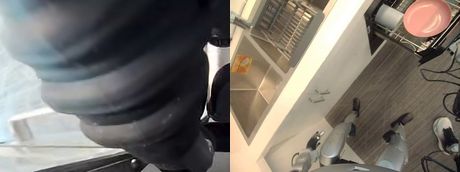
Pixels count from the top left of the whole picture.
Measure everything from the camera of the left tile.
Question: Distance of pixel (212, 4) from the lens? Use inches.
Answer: about 2.6 in

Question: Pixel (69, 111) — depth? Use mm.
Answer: about 82 mm

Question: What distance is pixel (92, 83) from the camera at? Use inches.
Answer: about 2.7 in

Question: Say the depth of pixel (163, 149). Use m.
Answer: about 0.081 m

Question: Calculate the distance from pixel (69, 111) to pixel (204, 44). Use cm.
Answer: about 5.0 cm

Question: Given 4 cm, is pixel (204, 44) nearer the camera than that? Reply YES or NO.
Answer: NO

